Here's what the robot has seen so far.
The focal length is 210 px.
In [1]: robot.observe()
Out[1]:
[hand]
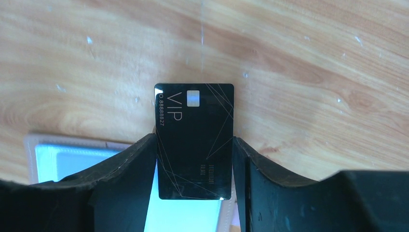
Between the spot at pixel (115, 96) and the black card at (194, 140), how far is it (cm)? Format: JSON {"answer_cm": 6.3}
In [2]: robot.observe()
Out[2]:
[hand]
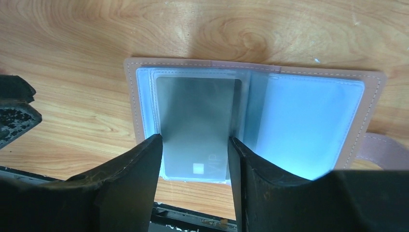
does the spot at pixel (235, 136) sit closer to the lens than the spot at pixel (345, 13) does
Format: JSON {"answer": false}
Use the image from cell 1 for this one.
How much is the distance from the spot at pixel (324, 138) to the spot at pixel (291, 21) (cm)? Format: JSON {"answer_cm": 8.7}
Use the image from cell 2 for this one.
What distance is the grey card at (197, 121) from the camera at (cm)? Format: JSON {"answer_cm": 14.4}
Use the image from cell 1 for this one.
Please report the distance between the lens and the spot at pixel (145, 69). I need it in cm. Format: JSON {"answer_cm": 13.7}
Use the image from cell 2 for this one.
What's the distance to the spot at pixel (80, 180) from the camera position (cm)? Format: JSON {"answer_cm": 7.2}
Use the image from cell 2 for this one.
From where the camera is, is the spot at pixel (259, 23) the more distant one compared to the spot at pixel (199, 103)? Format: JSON {"answer": false}
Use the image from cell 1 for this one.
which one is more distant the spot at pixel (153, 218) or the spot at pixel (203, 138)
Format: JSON {"answer": "spot at pixel (153, 218)"}
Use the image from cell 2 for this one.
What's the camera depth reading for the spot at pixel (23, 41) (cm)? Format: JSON {"answer_cm": 15.1}
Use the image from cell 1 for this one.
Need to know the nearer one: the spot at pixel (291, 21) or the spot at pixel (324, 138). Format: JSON {"answer": "spot at pixel (291, 21)"}
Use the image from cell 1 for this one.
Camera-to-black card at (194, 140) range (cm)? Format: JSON {"answer_cm": 14.2}
